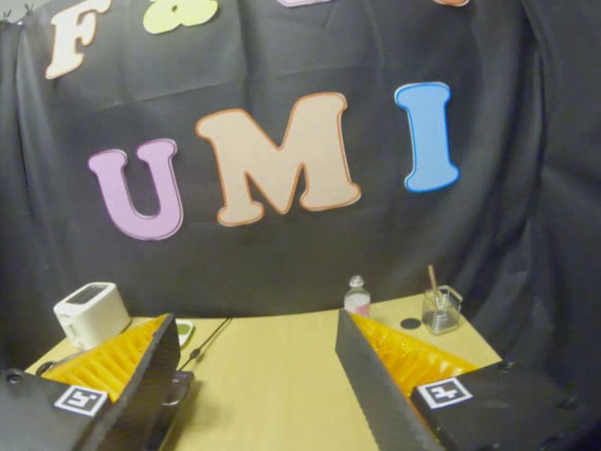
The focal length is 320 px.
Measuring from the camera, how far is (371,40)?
2.128 ft

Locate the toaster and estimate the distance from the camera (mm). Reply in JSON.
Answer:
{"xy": [88, 312], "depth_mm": 644}

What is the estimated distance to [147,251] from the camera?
2.710 feet

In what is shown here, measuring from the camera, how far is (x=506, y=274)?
853mm

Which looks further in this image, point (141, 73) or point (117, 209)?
point (117, 209)

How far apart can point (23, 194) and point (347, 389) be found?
117.9 cm

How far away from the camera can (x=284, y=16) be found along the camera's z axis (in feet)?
2.06

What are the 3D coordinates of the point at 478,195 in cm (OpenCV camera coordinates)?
(51.0, -7.8, 77.8)

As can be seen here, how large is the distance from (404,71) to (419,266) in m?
0.60

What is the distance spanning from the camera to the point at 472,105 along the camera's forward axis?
69.9 cm

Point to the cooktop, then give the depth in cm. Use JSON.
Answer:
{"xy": [171, 411], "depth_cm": 44.6}

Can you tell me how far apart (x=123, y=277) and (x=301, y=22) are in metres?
0.99

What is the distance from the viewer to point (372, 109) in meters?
0.71

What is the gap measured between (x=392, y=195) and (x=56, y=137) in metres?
1.03

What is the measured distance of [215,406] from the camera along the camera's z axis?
1.700ft

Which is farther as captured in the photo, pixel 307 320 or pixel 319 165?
pixel 307 320

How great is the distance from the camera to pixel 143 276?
0.85 meters

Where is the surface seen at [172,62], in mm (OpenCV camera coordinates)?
(-327, -486, 661)
